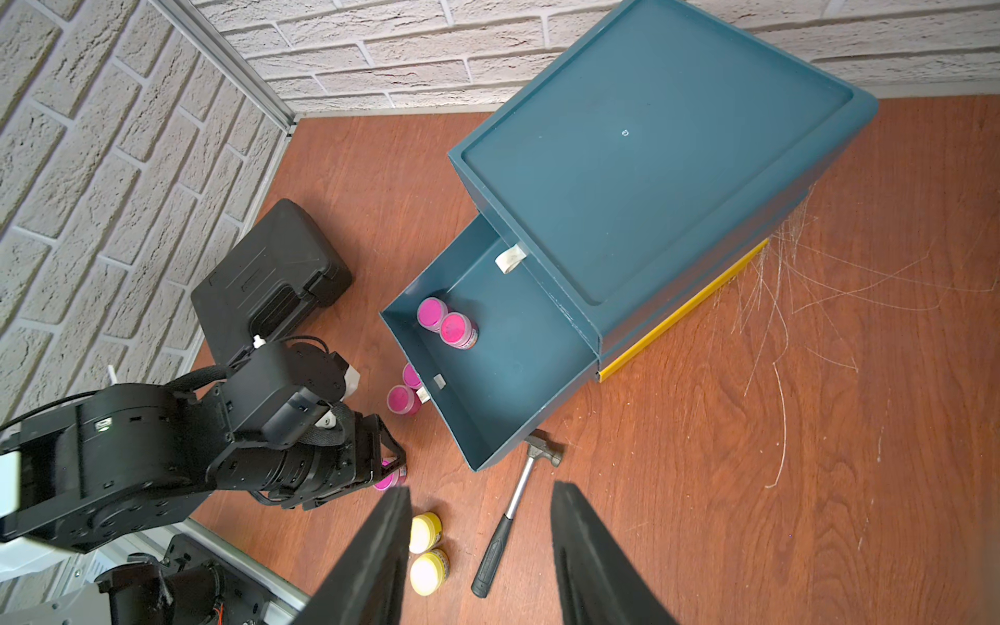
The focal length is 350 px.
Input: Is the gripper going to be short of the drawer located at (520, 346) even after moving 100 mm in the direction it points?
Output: Yep
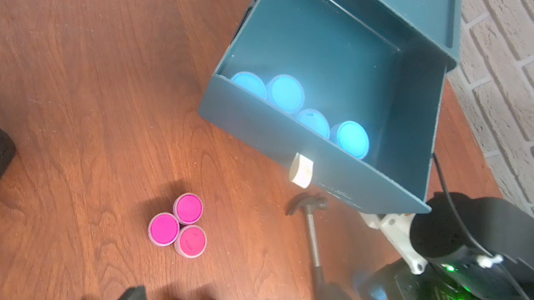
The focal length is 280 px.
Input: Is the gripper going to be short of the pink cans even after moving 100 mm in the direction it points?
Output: Yep
